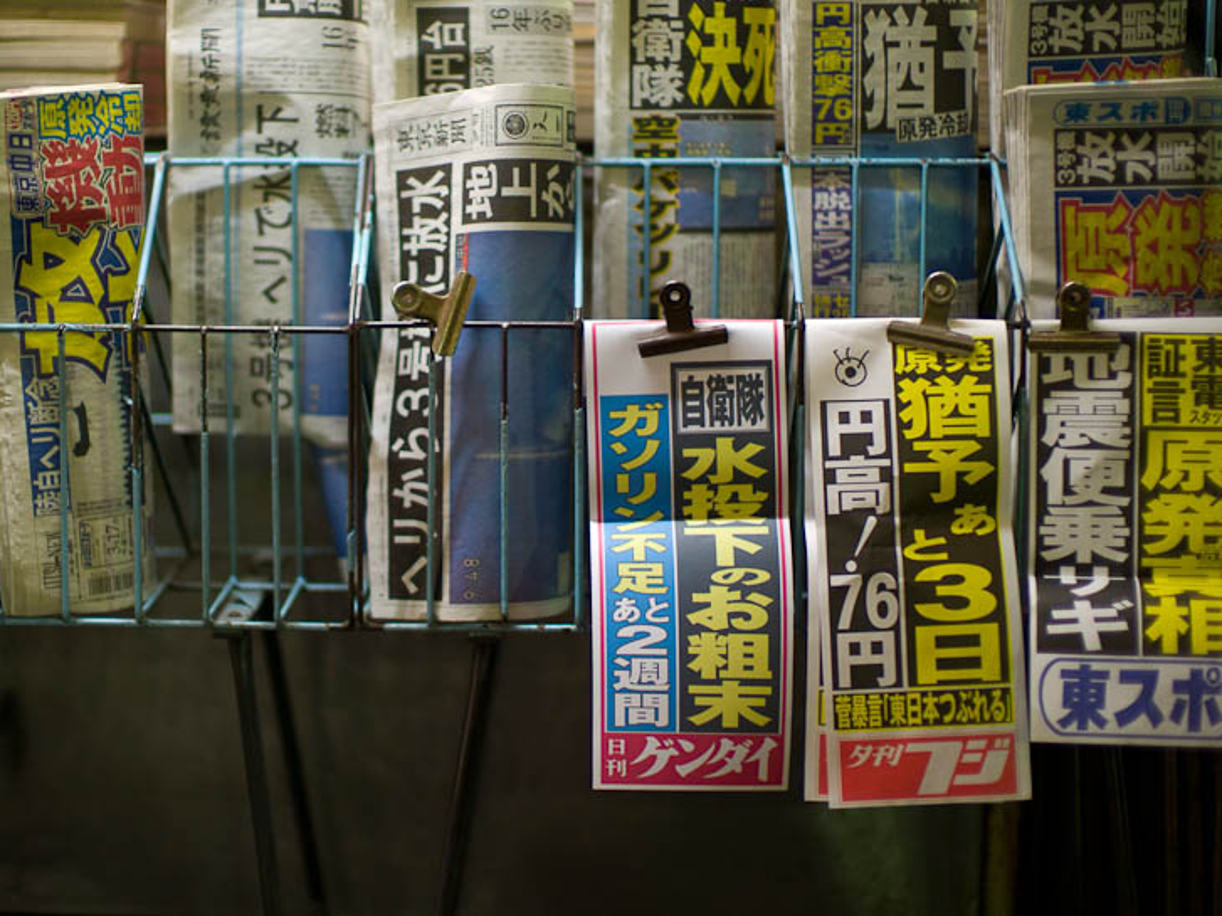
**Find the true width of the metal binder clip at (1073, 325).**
I'd estimate 4.3 centimetres.

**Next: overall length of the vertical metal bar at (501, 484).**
Approximately 14.9 centimetres.

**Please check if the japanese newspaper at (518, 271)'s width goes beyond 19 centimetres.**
nope

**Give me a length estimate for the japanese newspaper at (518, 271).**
close to 27.3 centimetres

